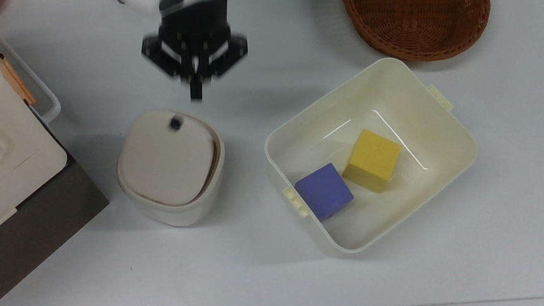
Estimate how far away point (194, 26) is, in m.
0.592
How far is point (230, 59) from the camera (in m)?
0.659
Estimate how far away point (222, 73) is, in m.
0.673
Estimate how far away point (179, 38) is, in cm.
63.5
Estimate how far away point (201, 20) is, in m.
0.588
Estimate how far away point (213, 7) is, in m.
0.584
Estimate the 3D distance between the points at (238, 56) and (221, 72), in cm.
3.3
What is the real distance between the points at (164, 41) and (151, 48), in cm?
2.0
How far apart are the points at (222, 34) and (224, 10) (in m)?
0.037
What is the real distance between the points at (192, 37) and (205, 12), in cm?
3.5
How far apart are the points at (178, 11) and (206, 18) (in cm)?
3.0
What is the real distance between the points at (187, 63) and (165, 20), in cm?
6.9
